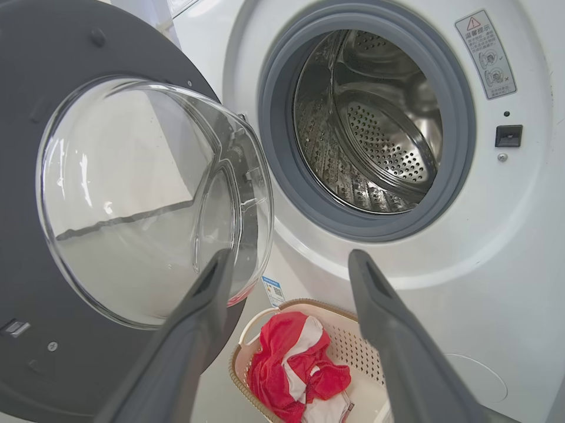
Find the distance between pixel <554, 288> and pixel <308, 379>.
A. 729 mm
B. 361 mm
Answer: B.
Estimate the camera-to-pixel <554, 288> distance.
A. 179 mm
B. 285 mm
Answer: B.
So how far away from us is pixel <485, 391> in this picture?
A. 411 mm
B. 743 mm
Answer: A.
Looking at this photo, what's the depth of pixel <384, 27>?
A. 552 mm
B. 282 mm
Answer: B.
